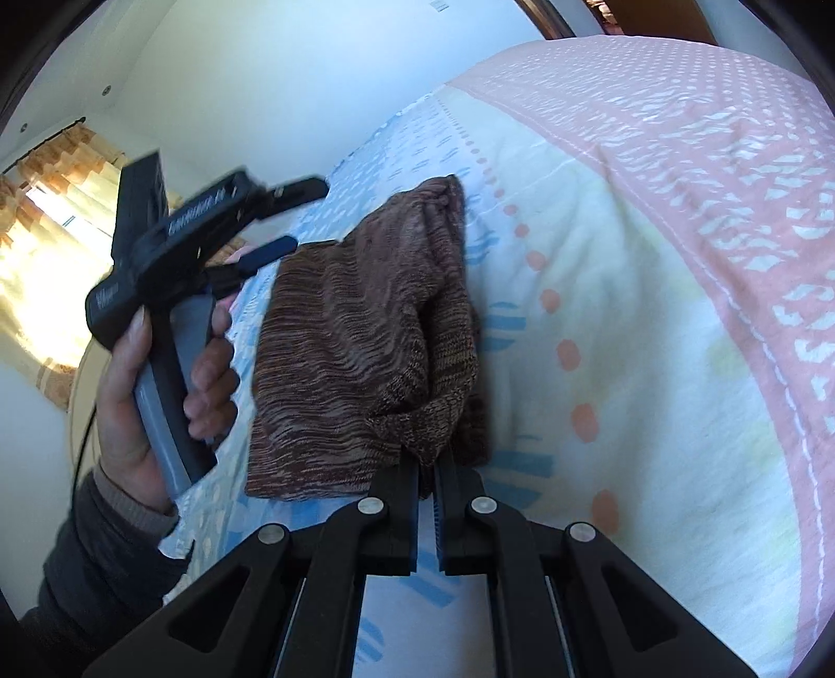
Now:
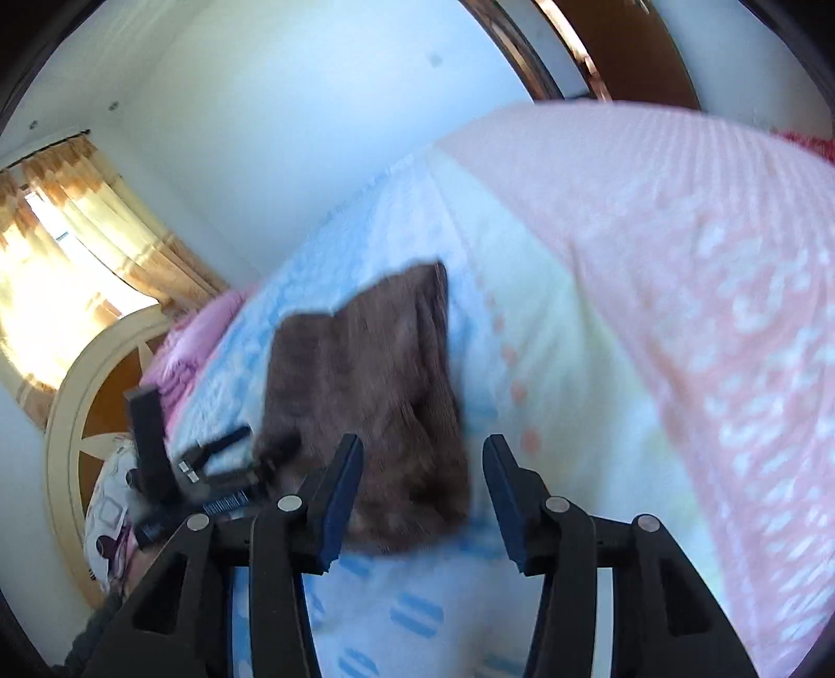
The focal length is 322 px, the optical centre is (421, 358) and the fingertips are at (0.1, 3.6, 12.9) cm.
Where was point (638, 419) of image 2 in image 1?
[699, 324]
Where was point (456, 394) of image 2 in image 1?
[476, 300]
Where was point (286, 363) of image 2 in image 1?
[290, 292]
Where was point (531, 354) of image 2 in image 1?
[562, 257]
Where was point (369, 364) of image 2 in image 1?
[376, 277]
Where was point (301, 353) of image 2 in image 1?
[307, 281]
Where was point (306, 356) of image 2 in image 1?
[312, 283]
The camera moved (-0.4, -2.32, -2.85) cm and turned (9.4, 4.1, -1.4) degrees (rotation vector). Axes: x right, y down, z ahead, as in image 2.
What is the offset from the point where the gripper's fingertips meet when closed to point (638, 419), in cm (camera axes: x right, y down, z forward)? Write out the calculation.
In image 1: (699, 324)
Lens distortion: too large to triangulate
Depth ≈ 12.0 cm
Right of the camera ≈ 9.9 cm
Down from the camera ≈ 2.8 cm
Offset = (right, down, depth) − fingertips = (9.9, 2.8, 12.0) − (0.1, 3.6, 12.9) = (9.8, -0.8, -0.9) cm
Between the fingers? no
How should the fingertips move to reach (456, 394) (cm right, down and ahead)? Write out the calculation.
In image 1: (476, 300)
Lens distortion: small
Without the rotation = (476, 300) rotated by (-9.4, -4.1, 1.4) degrees = (453, 355)
Disparity in y = 355 − 394 = -39 px
Pixels from centre = 355 − 358 = -3 px
Depth = (focal length × move down − pixels from centre × move ahead) ÷ disparity = (322 × (-2.32) − (-3) × (-2.85)) ÷ (-39) = (-747.04 − 8.55) ÷ (-39) = -755.59 ÷ (-39) = 19.4 cm
Right of the camera = (x − centre x) × depth ÷ focal length = (456 − 421) × 19.4 ÷ 322 = 2.1 cm
Down from the camera = (y − centre y) × depth ÷ focal length = (394 − 358) × 19.4 ÷ 322 = 2.2 cm
Offset = (right, down, depth) − fingertips = (2.1, 2.2, 19.4) − (0.1, 3.6, 12.9) = (2.0, -1.4, 6.5) cm
Between the fingers? no
